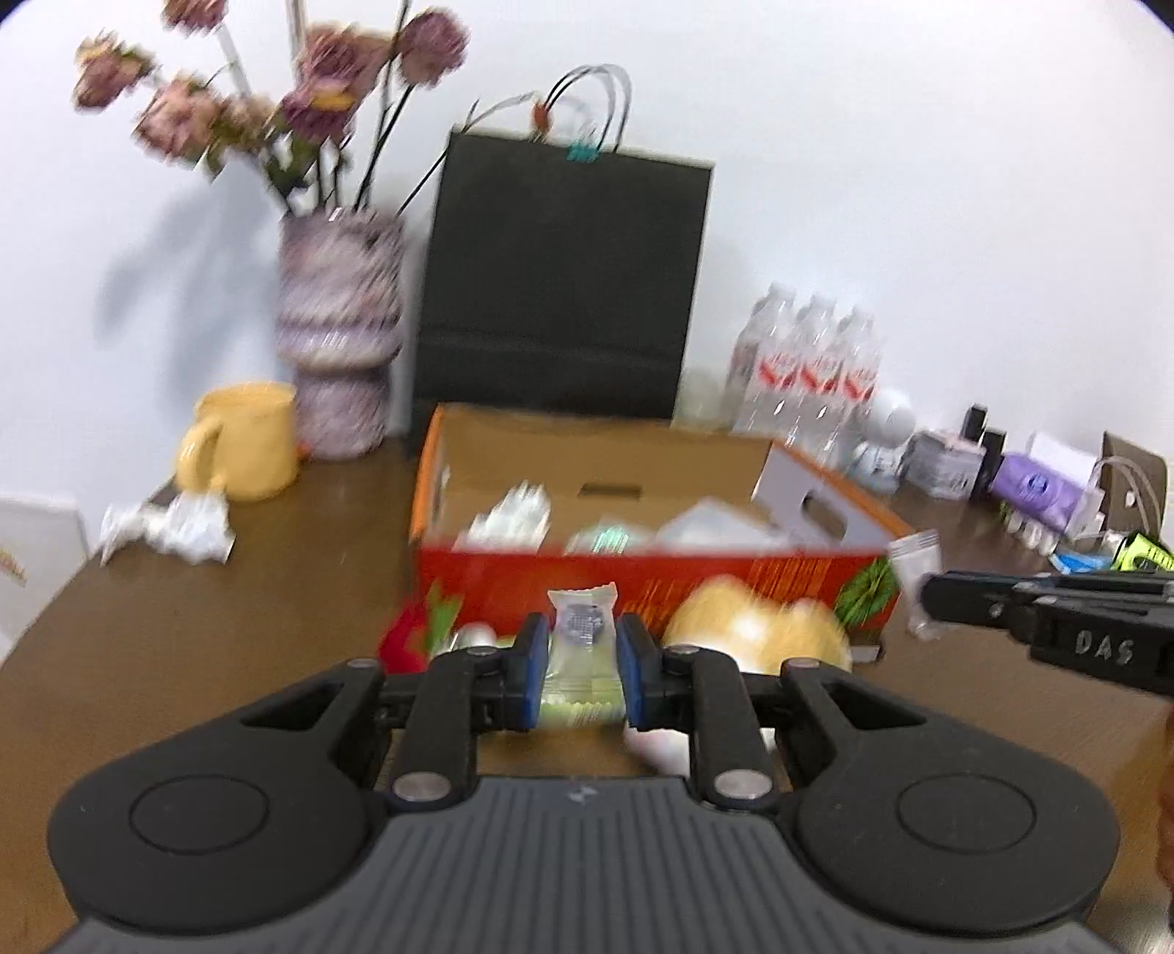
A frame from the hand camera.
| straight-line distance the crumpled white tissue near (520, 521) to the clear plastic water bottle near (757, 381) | 38.1 centimetres |
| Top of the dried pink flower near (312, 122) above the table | 32.8 centimetres |
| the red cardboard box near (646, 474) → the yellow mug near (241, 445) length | 36.2 centimetres |
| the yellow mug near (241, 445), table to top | 7.8 centimetres |
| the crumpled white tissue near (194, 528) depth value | 32.2 centimetres |
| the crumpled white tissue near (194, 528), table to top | 2.4 centimetres |
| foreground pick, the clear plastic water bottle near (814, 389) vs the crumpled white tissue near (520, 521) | the crumpled white tissue |
